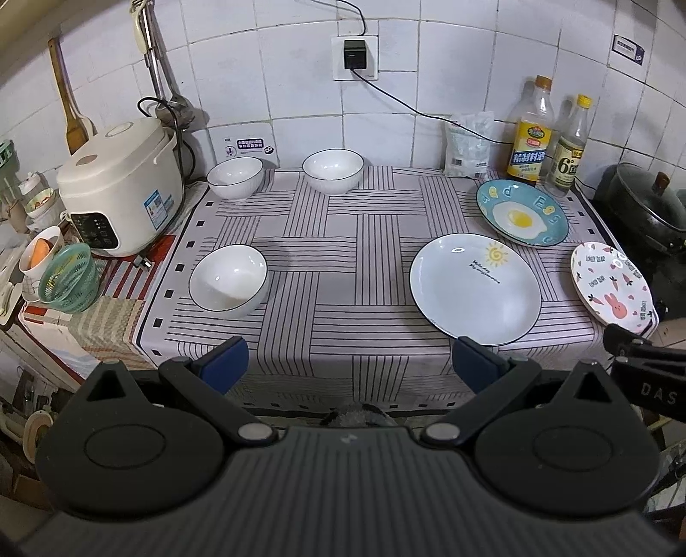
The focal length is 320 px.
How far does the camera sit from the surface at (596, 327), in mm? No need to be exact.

391 mm

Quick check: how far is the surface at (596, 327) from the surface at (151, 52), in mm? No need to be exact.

934 mm

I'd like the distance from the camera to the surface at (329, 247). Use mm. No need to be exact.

526 mm

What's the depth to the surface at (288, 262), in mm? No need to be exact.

508 mm

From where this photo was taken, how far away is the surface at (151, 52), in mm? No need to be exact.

434 mm

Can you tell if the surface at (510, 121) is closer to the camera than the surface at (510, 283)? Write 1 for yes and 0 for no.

0

